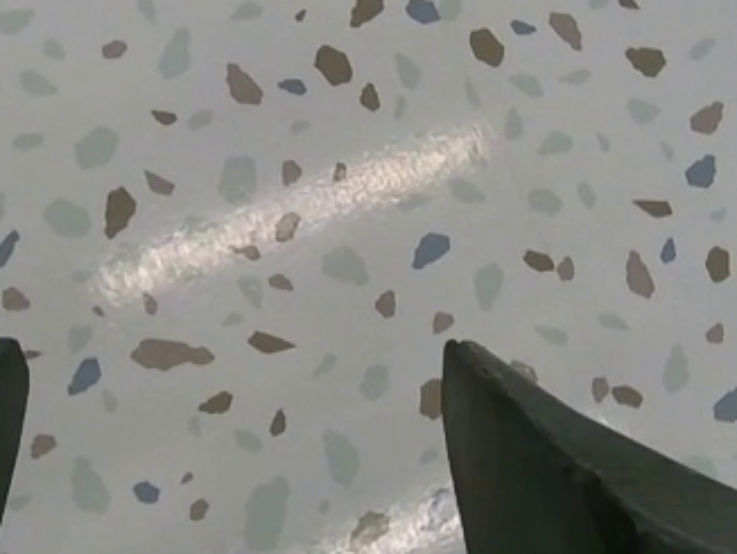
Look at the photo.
A string stretched from the surface at (211, 489) to the surface at (507, 552) would measure 9.4 inches.
The distance separating the surface at (304, 288) and the surface at (683, 114) is roughly 7.7 inches.
From the lens, the surface at (410, 405) is about 14.2 inches away.
The depth gap between the surface at (507, 552) and the farther surface at (668, 243) is 11.3 inches.
From the lens, the surface at (304, 288) is about 14.0 inches away.
